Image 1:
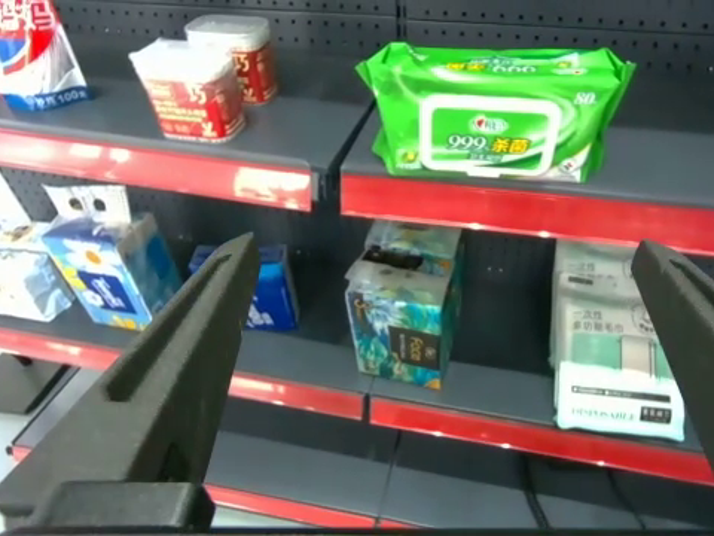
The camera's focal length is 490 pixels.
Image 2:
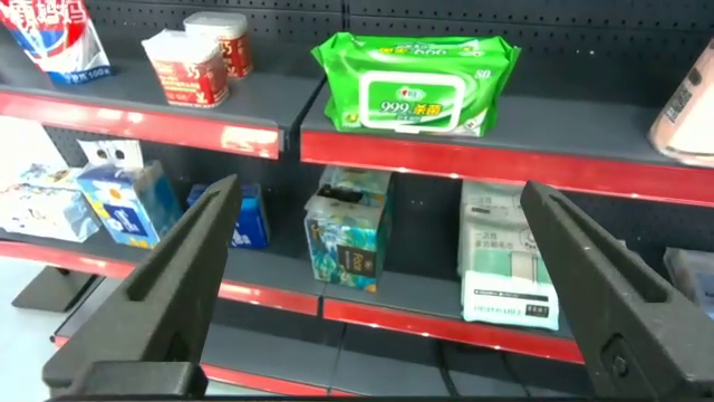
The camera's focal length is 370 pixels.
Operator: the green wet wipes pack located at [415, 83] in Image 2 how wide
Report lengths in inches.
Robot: around 4.3 inches
